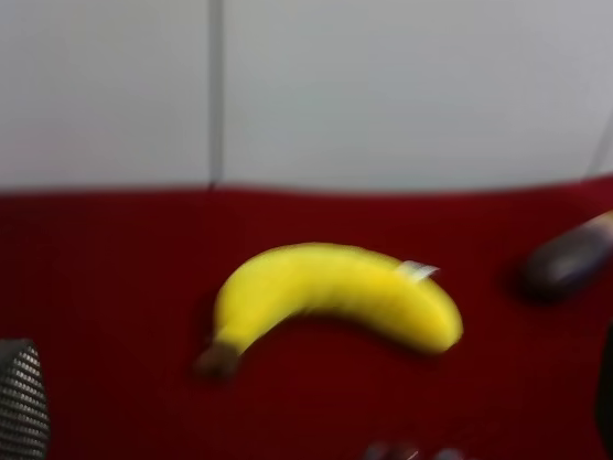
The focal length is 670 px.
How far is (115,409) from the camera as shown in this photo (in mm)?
412

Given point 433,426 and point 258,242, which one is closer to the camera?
point 433,426

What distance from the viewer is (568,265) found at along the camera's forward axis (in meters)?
0.530

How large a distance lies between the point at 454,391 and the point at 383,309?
0.236ft

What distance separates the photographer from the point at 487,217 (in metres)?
0.620

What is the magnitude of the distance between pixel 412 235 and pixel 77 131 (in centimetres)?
29.6

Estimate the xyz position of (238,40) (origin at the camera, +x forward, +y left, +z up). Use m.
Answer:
(0.536, 0.054, 0.152)

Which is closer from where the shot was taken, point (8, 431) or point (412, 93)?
point (8, 431)

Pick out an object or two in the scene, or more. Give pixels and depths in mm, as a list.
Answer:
- banana (331, 295): 477 mm

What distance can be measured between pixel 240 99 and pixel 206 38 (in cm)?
6.3

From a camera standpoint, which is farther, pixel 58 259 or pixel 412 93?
pixel 412 93

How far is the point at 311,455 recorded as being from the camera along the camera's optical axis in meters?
0.408

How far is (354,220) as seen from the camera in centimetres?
59.1

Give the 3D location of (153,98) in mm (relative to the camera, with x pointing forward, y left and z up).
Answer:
(552, 126, 108)

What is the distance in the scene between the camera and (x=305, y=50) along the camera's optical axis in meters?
0.556

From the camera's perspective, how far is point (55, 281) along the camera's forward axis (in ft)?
1.590

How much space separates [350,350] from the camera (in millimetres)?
474

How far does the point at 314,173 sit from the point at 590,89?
0.918 ft
